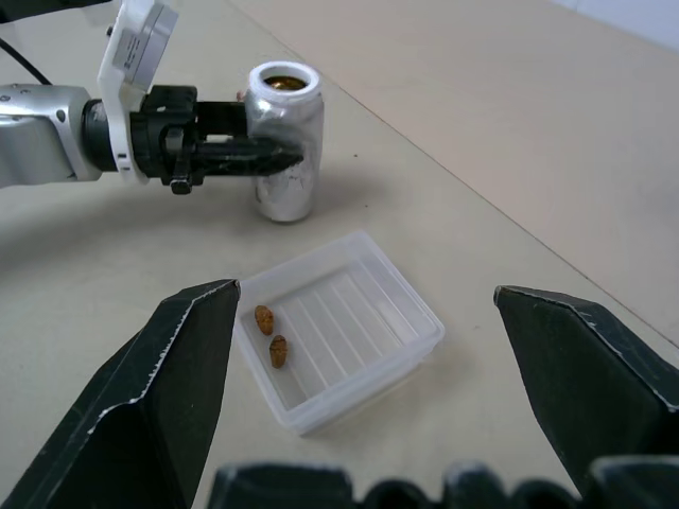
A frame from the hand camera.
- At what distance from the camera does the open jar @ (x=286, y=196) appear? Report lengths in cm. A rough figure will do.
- About 31 cm.
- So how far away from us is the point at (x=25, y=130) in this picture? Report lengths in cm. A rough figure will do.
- About 25 cm.
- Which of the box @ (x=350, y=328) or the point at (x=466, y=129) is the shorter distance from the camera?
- The box @ (x=350, y=328).
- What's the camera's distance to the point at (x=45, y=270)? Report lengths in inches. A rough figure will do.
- About 11 in.
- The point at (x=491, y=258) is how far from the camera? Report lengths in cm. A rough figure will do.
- About 31 cm.
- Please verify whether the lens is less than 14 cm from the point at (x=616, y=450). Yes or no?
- Yes.
